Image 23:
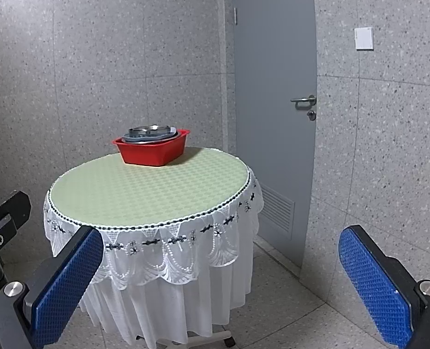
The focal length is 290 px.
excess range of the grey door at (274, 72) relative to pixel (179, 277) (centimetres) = 94.4
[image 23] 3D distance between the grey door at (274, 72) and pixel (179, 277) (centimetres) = 130.2
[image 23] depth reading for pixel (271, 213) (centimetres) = 185.9
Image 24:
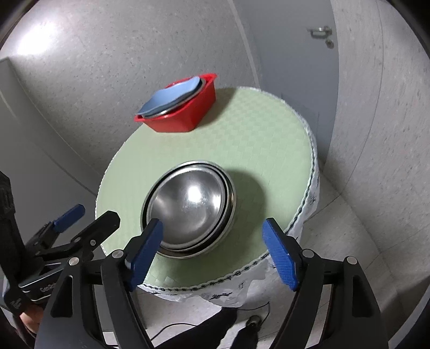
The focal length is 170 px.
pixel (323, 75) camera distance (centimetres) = 67.0
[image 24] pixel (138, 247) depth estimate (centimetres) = 8.2
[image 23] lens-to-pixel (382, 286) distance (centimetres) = 7.8
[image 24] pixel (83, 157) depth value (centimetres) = 131.4
